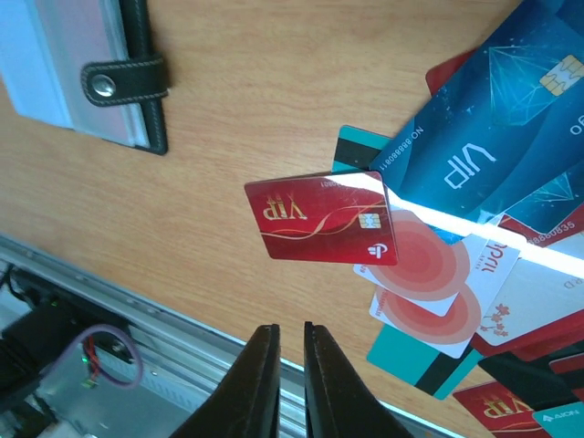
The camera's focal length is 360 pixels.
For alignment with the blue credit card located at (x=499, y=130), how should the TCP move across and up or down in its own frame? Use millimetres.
78 mm to the right, 43 mm up.

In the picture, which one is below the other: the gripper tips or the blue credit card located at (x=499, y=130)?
The gripper tips.

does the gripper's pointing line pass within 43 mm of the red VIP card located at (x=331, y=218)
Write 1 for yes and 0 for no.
1

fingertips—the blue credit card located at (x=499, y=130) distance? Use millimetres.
Approximately 110 mm.

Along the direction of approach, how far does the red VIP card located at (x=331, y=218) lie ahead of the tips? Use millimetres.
Approximately 104 mm.

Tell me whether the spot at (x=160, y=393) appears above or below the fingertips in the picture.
Below.

